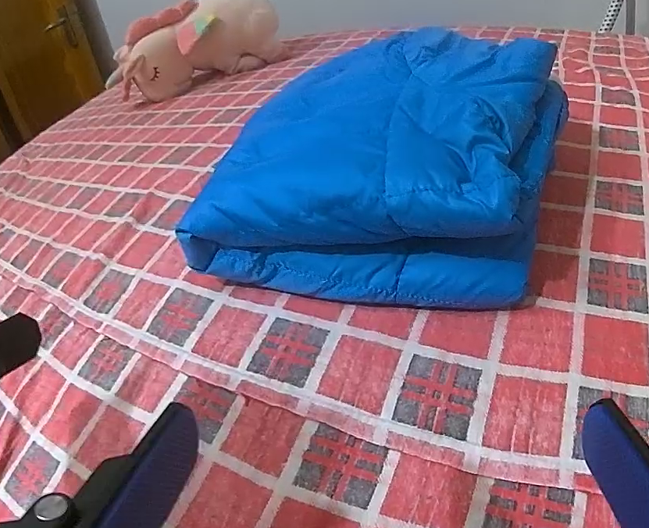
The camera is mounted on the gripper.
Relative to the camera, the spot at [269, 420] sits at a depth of 25.5 cm.
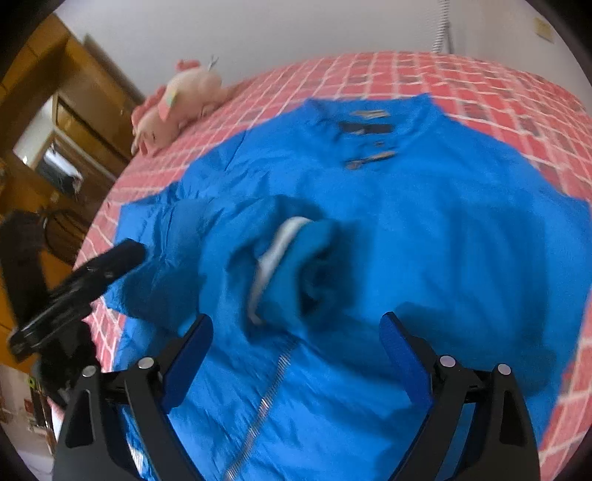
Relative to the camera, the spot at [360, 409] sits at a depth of 11.0 cm.
